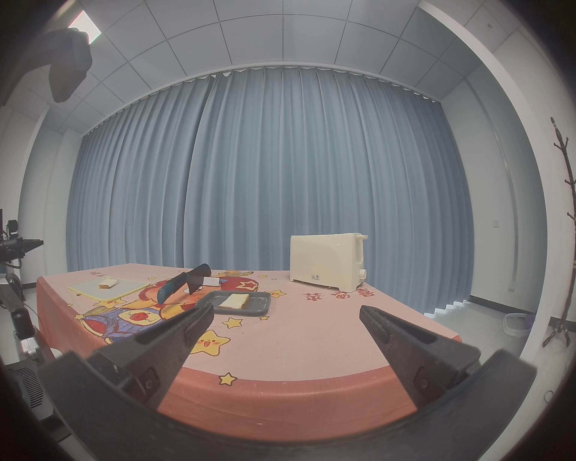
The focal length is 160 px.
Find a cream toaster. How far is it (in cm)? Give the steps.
Location: (331, 260)
Endpoints: (327, 286), (328, 234)
Apparent span = sqrt((328 - 327)^2 + (286 - 234)^2) = 52 px
Actual span ≈ 15.0 cm
Depth = focal length * actual span / apparent span = 160 * 15.0 / 52 = 46.2 cm
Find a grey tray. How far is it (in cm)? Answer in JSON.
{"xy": [261, 303], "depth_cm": 33.7}
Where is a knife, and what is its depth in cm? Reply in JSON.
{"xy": [195, 277], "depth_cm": 39.5}
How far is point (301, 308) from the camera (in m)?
0.316
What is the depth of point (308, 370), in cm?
14.2
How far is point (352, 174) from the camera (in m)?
1.236
